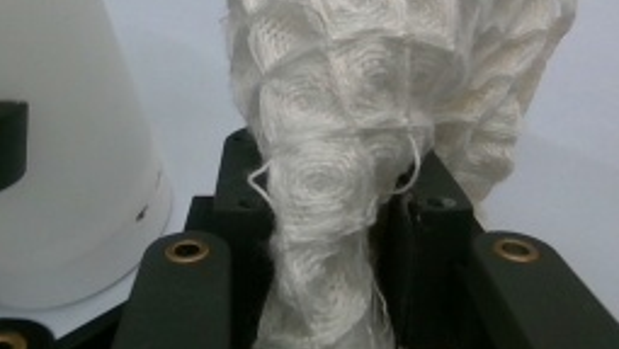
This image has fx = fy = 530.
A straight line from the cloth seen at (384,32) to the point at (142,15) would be 28 cm long.
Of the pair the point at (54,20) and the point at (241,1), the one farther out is the point at (54,20).
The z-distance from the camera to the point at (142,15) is 31 cm.
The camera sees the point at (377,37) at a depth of 7 cm.
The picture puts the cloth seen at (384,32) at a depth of 7 cm.
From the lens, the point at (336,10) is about 7 cm away.
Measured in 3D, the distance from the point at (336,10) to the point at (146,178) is 13 cm.
